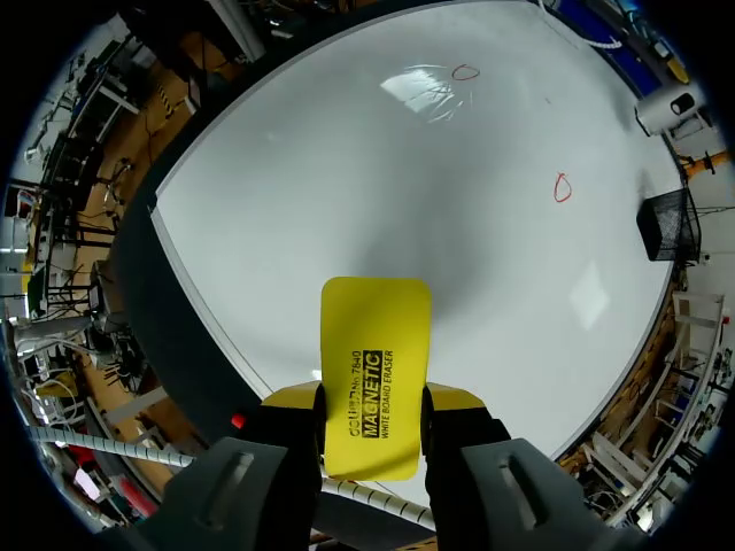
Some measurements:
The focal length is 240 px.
the eraser at (373, 385) distance from viewpoint (centimetres) = 9.2
depth to the spot at (523, 142) (centimetres) = 17.6
farther from viewpoint the spot at (518, 214) vs the spot at (341, 333) = spot at (518, 214)
range to the spot at (339, 377) (centimetres) = 9.2
measured depth of the spot at (265, 207) (centimetres) = 19.0
the spot at (388, 96) depth estimate (centimetres) = 18.2
